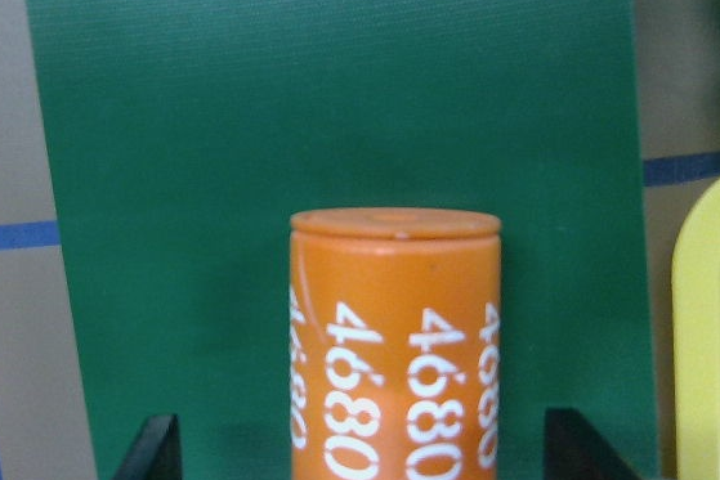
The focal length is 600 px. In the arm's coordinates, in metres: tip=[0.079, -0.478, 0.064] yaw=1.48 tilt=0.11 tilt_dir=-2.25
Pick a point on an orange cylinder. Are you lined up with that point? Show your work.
Orange cylinder: pixel (396, 290)
Spot straight below the gripper: (358, 425)
Offset right in the image ≈ 0.009 m
Offset up in the image ≈ 0.043 m
Image right, in the arm's axes = (cos(yaw), sin(yaw)) = (cos(1.48), sin(1.48)) = (0.091, 0.996)
Image up, in the arm's axes = (-sin(yaw), cos(yaw)) = (-0.996, 0.091)
Move = offset right * image right + offset up * image up = 0.009 * (0.091, 0.996) + 0.043 * (-0.996, 0.091) = (-0.042, 0.013) m
New position = tip + move = (0.079, -0.478) + (-0.042, 0.013) = (0.037, -0.465) m
Length of the move = sqrt((-0.042)^2 + 0.013^2) = 0.044 m
Lined up (within 0.02 m)? 0.044 >= 0.02, so no
